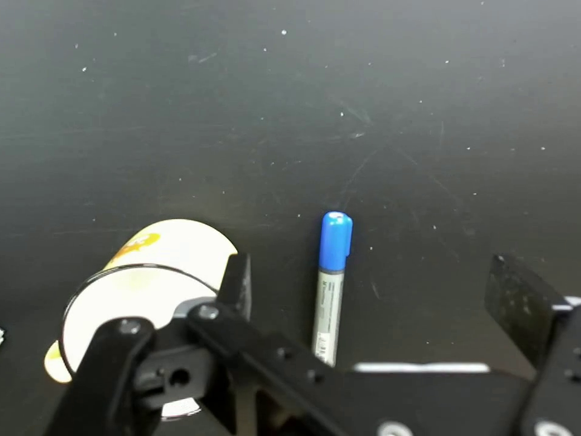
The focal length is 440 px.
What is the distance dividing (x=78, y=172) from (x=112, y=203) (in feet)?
0.09

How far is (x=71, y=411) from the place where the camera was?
0.266ft

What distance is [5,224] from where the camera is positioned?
0.30 metres

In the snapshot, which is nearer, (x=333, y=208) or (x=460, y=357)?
(x=333, y=208)

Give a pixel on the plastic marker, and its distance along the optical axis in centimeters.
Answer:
(333, 278), 30.2 centimeters

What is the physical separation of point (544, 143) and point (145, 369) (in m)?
0.30

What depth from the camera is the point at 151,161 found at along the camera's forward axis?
0.943ft

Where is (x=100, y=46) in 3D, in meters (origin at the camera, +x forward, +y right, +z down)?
(0.263, -0.113, -0.102)

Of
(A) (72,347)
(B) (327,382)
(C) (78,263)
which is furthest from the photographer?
(C) (78,263)

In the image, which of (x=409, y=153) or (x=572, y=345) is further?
(x=409, y=153)

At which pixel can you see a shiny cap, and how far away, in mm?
[336, 239], 293 mm

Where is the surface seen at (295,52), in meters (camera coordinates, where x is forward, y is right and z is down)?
(0.270, 0.003, -0.101)

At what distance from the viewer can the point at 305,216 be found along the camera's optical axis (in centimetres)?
30.5

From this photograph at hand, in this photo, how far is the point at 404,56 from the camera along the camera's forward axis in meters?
0.27

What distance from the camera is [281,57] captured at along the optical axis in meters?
0.27

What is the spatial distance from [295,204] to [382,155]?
6.7 cm

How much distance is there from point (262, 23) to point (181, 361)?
8.48 inches

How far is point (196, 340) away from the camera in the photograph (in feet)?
0.36

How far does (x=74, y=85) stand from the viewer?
0.27m
